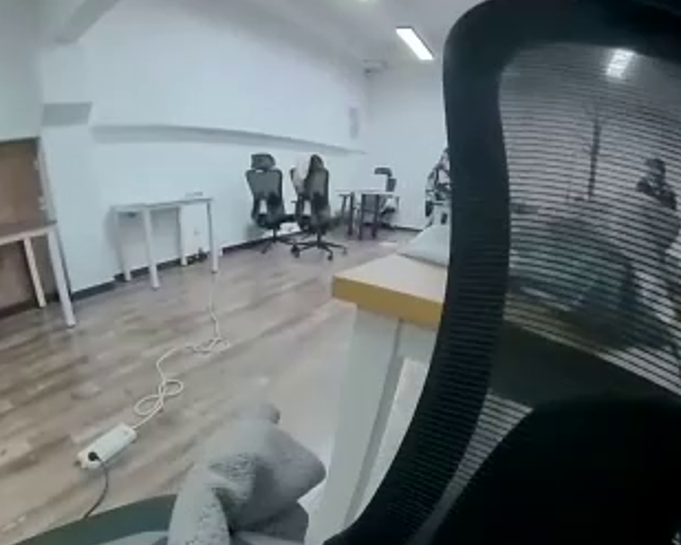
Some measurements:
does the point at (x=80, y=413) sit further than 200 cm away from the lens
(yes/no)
No.
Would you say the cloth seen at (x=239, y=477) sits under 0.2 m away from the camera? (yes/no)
Yes.
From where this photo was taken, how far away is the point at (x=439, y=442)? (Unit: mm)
222 mm.
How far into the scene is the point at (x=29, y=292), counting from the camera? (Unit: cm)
193.4 cm.
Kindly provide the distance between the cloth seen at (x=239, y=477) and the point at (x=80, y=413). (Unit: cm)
142.2 cm.
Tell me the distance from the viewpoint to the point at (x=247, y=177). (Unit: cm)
395.8 cm.
